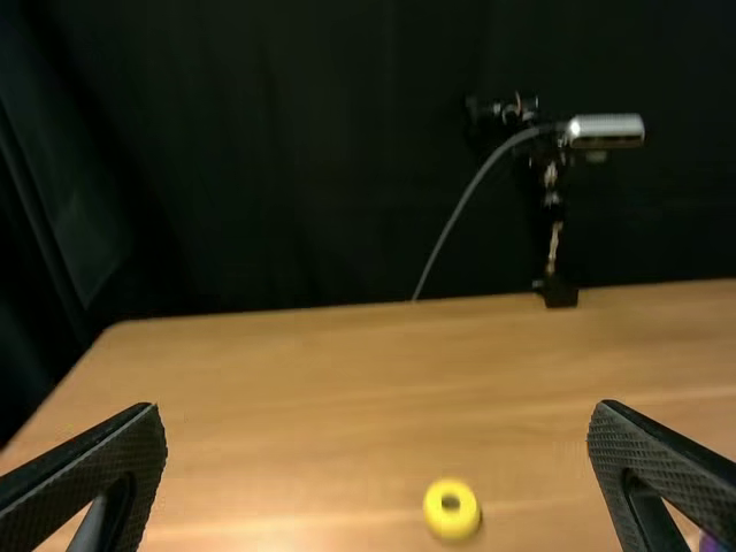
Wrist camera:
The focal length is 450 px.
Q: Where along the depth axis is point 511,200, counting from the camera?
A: 77.2 centimetres
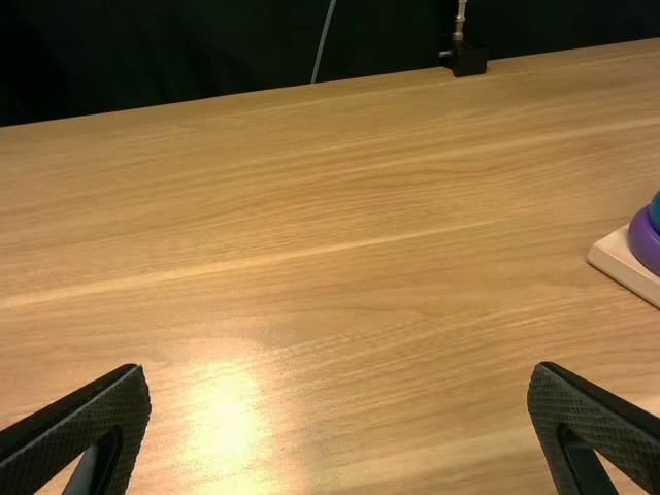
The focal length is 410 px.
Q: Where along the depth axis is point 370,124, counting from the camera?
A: 46.7 centimetres
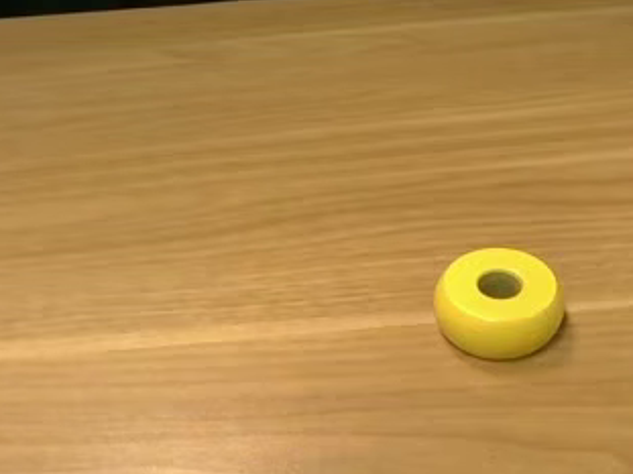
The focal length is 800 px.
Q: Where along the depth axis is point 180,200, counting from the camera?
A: 39.2 centimetres
